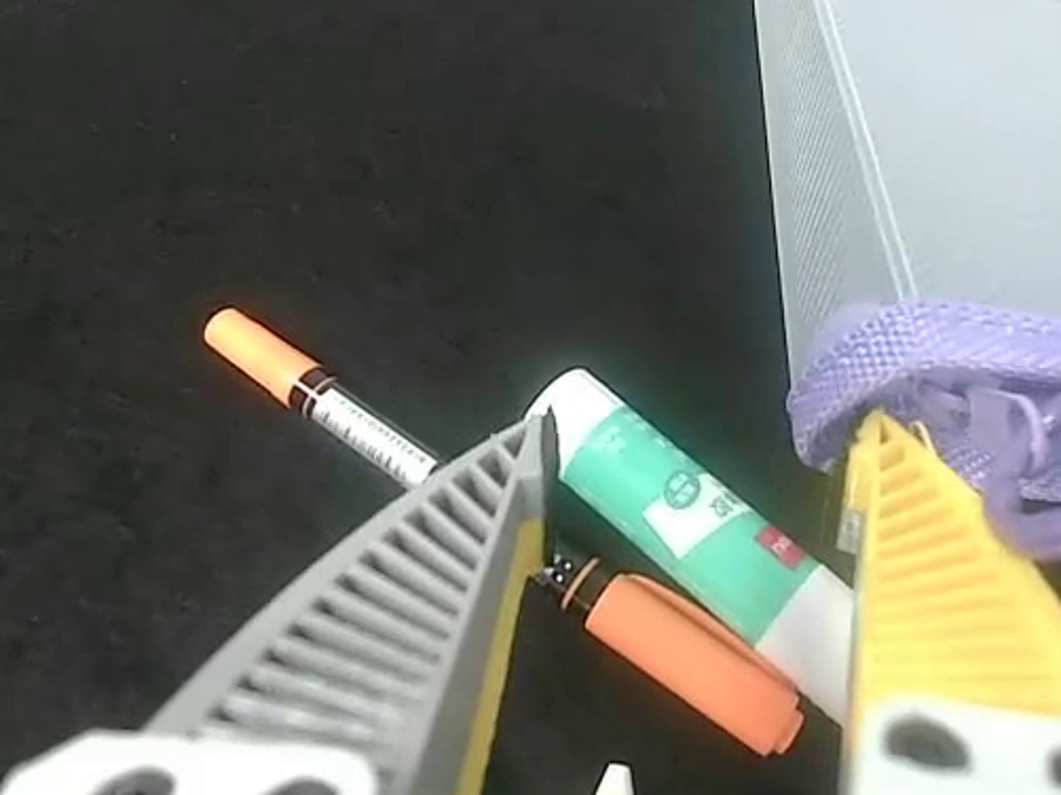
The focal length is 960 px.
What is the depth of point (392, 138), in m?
0.258
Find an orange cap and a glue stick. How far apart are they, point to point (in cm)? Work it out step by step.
Orange cap: at (237, 337), depth ≈ 21.2 cm
Glue stick: at (745, 569), depth ≈ 18.1 cm
Difference across the image ≈ 11.7 cm
Depth difference = 21.2 − 18.1 = 3.1 cm
Total distance = √(difference across the image² + depth difference²) = √(11.7² + 3.1²) = 12.1 cm
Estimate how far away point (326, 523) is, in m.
0.199
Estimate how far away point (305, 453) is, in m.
0.208
